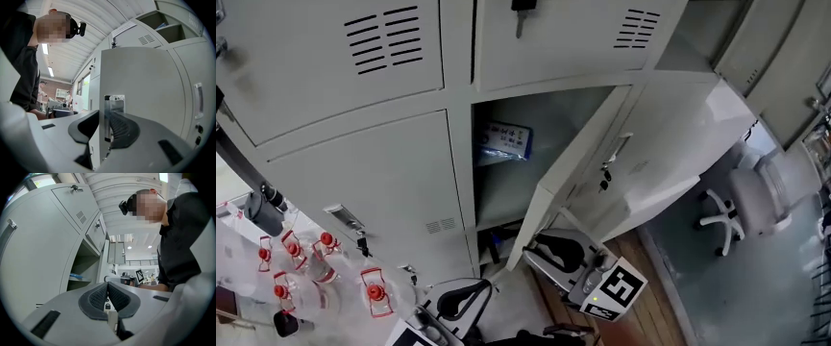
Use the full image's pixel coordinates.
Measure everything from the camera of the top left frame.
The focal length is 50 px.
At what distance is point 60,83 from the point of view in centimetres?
327.6

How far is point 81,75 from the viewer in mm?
2803

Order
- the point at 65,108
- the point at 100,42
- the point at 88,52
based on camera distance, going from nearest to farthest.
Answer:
the point at 65,108, the point at 100,42, the point at 88,52

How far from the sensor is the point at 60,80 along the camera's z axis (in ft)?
10.419

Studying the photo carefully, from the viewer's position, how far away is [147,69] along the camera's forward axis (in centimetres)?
10.7

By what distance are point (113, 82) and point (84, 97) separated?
8.739 feet

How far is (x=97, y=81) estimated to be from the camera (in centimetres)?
40.2

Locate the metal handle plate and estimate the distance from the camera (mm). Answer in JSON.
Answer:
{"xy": [114, 103], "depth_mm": 111}

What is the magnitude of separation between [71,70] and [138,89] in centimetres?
353.7

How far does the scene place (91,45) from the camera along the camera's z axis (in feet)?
4.658

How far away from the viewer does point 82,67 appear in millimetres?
2287

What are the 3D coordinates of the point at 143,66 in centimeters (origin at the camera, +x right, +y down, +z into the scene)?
(9.5, -5.0, 11.0)

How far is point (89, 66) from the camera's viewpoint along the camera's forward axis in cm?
205.9

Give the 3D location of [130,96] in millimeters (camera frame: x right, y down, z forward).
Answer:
(55, 24, 109)

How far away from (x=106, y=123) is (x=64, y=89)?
15.650 ft

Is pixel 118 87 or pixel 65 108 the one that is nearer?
pixel 118 87

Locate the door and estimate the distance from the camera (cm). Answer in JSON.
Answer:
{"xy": [145, 81], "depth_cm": 10.6}

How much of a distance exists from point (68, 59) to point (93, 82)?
2.427 metres

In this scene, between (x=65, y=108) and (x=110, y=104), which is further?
(x=65, y=108)
